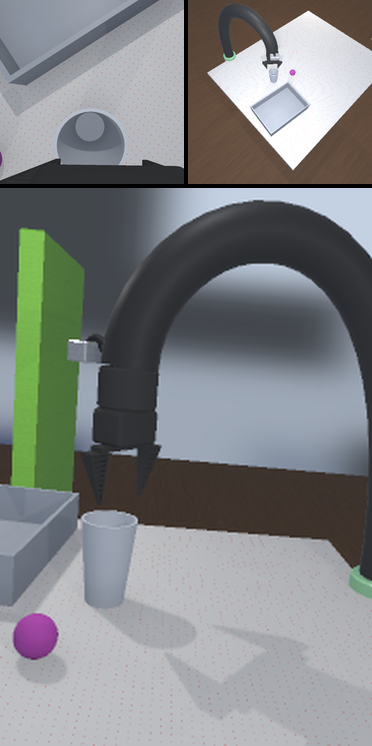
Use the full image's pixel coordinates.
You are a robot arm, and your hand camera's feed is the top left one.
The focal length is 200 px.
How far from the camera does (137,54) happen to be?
0.280 meters

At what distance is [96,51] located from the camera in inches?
11.00

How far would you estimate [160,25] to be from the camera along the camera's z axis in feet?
0.923

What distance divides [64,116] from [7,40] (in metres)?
0.133

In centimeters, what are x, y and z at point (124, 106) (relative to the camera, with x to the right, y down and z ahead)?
(4.7, 2.1, 27.9)

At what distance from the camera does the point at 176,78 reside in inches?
11.07

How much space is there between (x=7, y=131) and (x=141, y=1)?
24.6cm

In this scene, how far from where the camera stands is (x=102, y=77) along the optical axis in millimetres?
279

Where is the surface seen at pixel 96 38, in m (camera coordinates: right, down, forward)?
(0.006, -0.073, 0.270)

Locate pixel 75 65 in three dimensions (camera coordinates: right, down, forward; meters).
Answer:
(-0.024, -0.038, 0.279)

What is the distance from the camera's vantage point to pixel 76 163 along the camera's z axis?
0.198m

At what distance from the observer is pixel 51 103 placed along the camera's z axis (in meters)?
0.278

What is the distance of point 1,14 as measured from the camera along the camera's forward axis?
275mm

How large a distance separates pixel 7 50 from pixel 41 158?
159 mm

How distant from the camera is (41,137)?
0.909 feet
